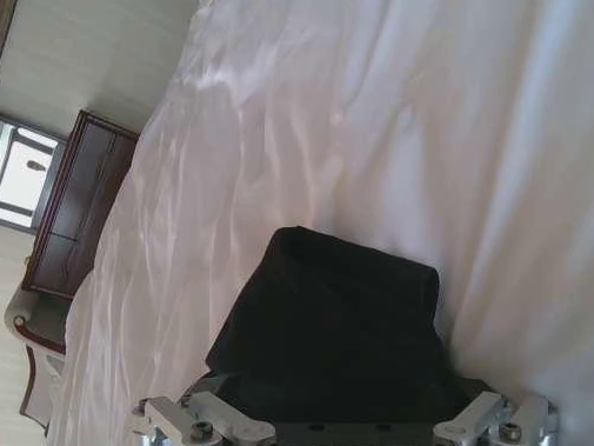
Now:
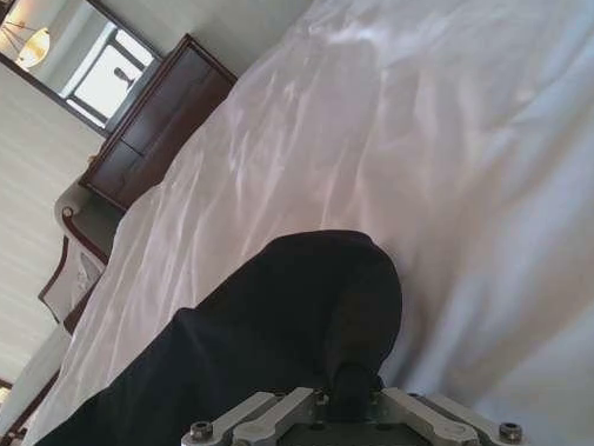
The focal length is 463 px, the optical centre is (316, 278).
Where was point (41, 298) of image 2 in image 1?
[23, 412]
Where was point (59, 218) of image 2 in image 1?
[13, 329]
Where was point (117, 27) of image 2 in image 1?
[10, 125]
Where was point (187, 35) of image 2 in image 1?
[82, 112]
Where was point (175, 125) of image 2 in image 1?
[100, 201]
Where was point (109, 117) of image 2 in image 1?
[33, 212]
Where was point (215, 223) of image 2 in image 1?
[135, 304]
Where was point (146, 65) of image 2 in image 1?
[54, 150]
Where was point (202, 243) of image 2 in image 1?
[127, 329]
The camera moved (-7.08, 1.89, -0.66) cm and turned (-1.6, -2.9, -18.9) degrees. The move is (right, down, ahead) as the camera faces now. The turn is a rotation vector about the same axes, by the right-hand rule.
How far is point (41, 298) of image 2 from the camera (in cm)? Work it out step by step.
In image 1: (23, 412)
Lens distortion: small
Corrected for the turn = (23, 412) rotated by (1.6, 2.9, 18.9) degrees = (32, 300)
Disparity in x = 32 − 41 = -9 px, too small to triangulate
Estimated depth ≈ 358.2 cm
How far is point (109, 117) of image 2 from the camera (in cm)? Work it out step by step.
In image 1: (33, 212)
Lens distortion: small
Corrected for the turn = (33, 212) rotated by (1.6, 2.9, 18.9) degrees = (100, 118)
Disparity in x = 100 − 109 = -9 px, too small to triangulate
Estimated depth ≈ 317.6 cm
